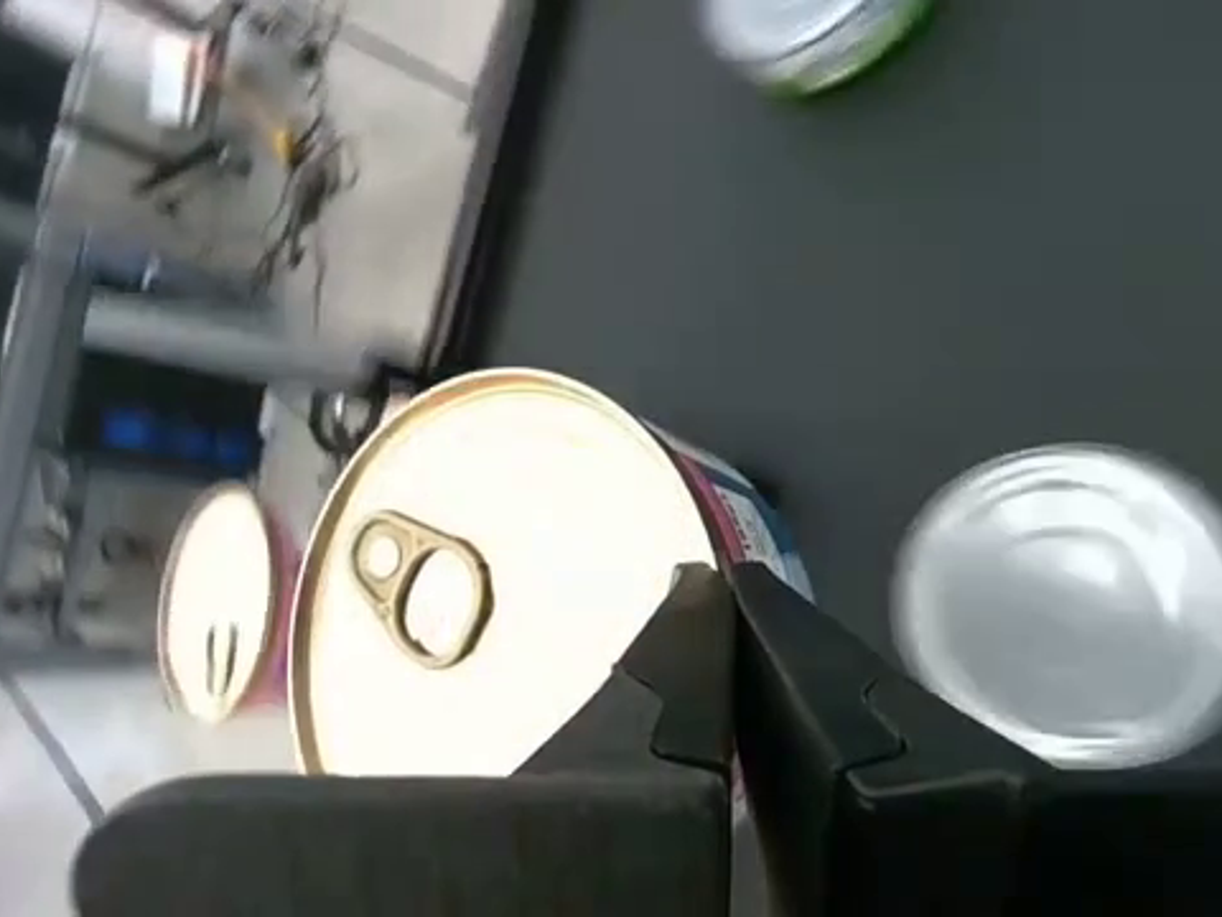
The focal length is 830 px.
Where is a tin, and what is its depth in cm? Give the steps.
Location: (235, 551)
Edges: (215, 722), (237, 484)
Apparent size = sqrt((237 - 215)^2 + (722 - 484)^2) = 239 px
Real size ≈ 8.9 cm
Depth = focal length * real size / apparent size = 830 * 8.9 / 239 = 30.9 cm
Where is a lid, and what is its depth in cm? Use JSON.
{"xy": [1078, 615], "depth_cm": 21.5}
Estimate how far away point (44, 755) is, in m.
3.017
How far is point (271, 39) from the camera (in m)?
2.688
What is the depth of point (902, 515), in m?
0.283
